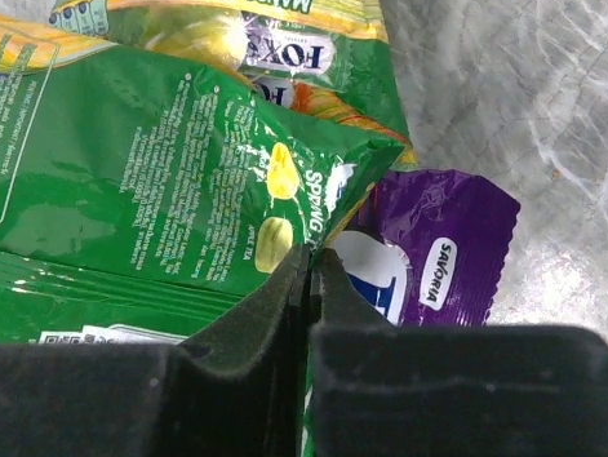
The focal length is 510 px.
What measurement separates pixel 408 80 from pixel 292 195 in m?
0.062

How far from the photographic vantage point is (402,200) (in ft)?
0.464

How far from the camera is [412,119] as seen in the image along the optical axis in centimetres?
17.0

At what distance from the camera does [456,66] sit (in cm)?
15.7

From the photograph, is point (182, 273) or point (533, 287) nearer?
point (182, 273)

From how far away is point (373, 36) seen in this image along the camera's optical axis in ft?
0.452

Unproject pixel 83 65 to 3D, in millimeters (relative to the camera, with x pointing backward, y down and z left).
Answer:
(-138, -44, 60)

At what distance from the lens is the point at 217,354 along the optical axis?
0.246 feet

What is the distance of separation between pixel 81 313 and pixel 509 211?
0.412 feet

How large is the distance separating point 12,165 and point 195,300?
61mm

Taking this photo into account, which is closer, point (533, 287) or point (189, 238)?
point (189, 238)

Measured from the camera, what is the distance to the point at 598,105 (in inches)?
5.70

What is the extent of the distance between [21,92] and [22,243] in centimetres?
4.1

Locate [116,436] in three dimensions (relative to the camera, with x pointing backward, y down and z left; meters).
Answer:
(-0.032, 0.012, 0.011)

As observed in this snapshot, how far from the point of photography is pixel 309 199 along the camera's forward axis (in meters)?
0.134

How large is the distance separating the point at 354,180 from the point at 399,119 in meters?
0.031

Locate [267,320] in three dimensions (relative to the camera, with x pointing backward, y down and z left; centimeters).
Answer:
(-9.0, 1.6, 0.6)

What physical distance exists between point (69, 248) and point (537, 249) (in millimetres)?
147

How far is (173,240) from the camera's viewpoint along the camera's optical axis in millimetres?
142

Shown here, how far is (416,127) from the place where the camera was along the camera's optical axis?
6.70 inches

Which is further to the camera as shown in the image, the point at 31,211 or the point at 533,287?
the point at 533,287
